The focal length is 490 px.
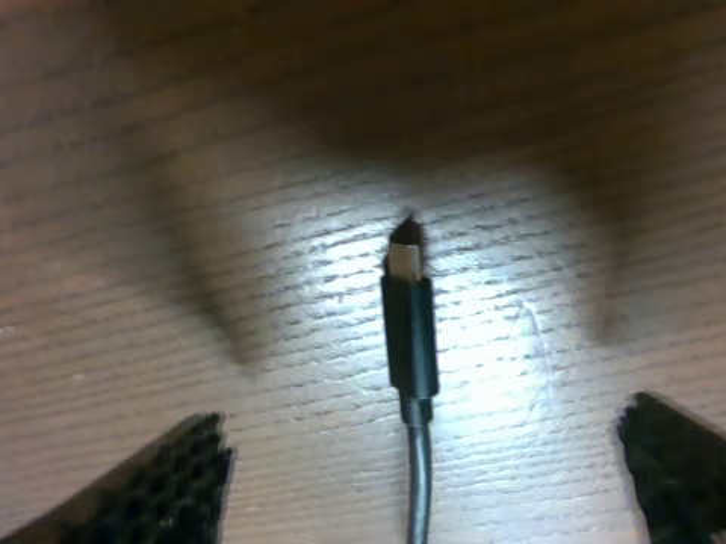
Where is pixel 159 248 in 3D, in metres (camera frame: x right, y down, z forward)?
(-0.038, -0.004, 0.097)

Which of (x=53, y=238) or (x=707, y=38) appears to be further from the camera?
(x=53, y=238)

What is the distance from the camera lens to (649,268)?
90mm

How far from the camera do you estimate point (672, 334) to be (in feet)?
0.320

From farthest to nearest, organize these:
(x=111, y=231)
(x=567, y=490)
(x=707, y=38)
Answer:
(x=567, y=490)
(x=111, y=231)
(x=707, y=38)

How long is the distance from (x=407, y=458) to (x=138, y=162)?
89 millimetres

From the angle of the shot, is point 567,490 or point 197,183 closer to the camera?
point 197,183

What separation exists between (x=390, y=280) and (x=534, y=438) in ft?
0.189

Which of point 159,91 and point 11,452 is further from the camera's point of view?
point 11,452

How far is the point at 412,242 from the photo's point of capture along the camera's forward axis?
0.301 ft

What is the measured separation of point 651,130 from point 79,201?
0.101 m

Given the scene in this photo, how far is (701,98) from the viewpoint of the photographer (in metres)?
0.074

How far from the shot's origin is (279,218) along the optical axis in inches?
3.59

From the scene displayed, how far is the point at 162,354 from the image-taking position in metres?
0.110

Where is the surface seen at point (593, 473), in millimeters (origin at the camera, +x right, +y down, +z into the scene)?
(59, 52, 121)

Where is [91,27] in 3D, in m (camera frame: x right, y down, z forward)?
(-0.041, -0.037, 0.078)

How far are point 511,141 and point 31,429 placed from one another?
0.129 meters

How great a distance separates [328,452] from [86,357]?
59mm

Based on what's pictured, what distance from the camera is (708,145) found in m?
0.078

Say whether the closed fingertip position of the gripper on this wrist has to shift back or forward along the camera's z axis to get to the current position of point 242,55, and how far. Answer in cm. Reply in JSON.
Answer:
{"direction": "back", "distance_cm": 1.7}

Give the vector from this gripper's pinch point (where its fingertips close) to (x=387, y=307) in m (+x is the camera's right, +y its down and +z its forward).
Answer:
(-0.003, -0.027, 0.002)

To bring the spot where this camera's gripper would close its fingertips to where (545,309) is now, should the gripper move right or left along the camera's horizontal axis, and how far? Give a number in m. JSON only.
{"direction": "right", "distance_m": 0.029}

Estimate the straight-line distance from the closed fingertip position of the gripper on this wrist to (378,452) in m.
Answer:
0.029

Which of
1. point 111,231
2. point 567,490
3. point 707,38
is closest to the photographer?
point 707,38

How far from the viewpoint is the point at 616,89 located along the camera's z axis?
7.5 centimetres

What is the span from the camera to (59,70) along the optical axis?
0.267 ft

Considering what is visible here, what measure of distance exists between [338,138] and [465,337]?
1.90 inches
